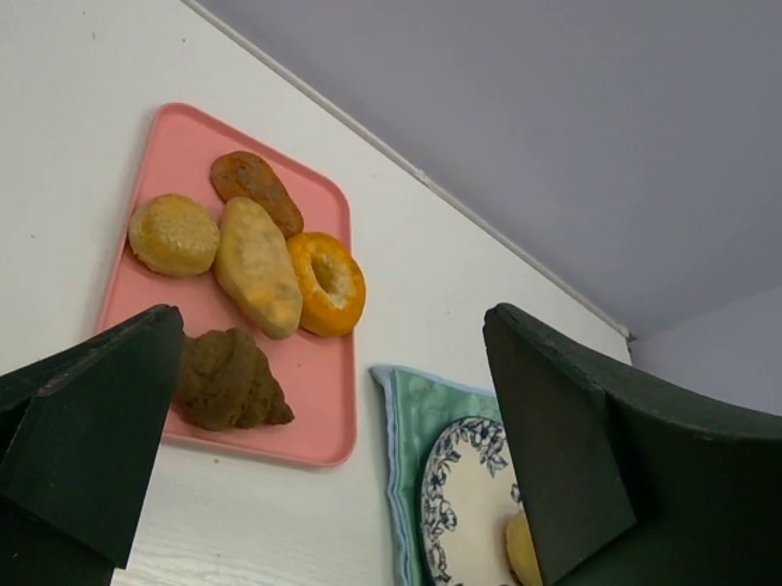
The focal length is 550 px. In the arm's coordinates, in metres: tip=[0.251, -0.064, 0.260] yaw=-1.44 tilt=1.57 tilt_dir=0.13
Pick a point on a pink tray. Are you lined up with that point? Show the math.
Pink tray: at (312, 367)
Going straight down, the gripper lands at: (59, 509)
Error right in the image ≈ 0.163 m
Error up in the image ≈ 0.140 m
Image right, in the arm's axes = (cos(yaw), sin(yaw)) = (cos(-1.44), sin(-1.44)) = (0.130, -0.991)
Image up, in the arm's axes = (-sin(yaw), cos(yaw)) = (0.991, 0.130)
Move = error right × image right + error up × image up = 0.163 × (0.130, -0.991) + 0.140 × (0.991, 0.130) = (0.160, -0.143) m
New position = tip + move = (0.251, -0.064) + (0.160, -0.143) = (0.411, -0.207) m
Length of the move = √(0.160² + (-0.143)²) = 0.215 m
Lined up (within 0.02 m)? 0.215 ≥ 0.02, so no
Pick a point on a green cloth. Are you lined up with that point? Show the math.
Green cloth: at (425, 402)
Going straight down, the gripper lands at: (59, 509)
Error right in the image ≈ 0.282 m
Error up in the image ≈ 0.137 m
Image right, in the arm's axes = (cos(yaw), sin(yaw)) = (cos(-1.44), sin(-1.44)) = (0.130, -0.991)
Image up, in the arm's axes = (-sin(yaw), cos(yaw)) = (0.991, 0.130)
Move = error right × image right + error up × image up = 0.282 × (0.130, -0.991) + 0.137 × (0.991, 0.130) = (0.172, -0.262) m
New position = tip + move = (0.251, -0.064) + (0.172, -0.262) = (0.423, -0.326) m
Length of the move = √(0.172² + (-0.262)²) = 0.313 m
Lined up (within 0.02 m)? 0.313 ≥ 0.02, so no
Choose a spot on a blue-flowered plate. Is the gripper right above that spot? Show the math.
Blue-flowered plate: at (469, 486)
Going straight down, the gripper lands at: (59, 509)
Error right in the image ≈ 0.342 m
Error up in the image ≈ 0.073 m
Image right, in the arm's axes = (cos(yaw), sin(yaw)) = (cos(-1.44), sin(-1.44)) = (0.130, -0.991)
Image up, in the arm's axes = (-sin(yaw), cos(yaw)) = (0.991, 0.130)
Move = error right × image right + error up × image up = 0.342 × (0.130, -0.991) + 0.073 × (0.991, 0.130) = (0.117, -0.329) m
New position = tip + move = (0.251, -0.064) + (0.117, -0.329) = (0.368, -0.393) m
Length of the move = √(0.117² + (-0.329)²) = 0.349 m
Lined up (within 0.02 m)? 0.349 ≥ 0.02, so no
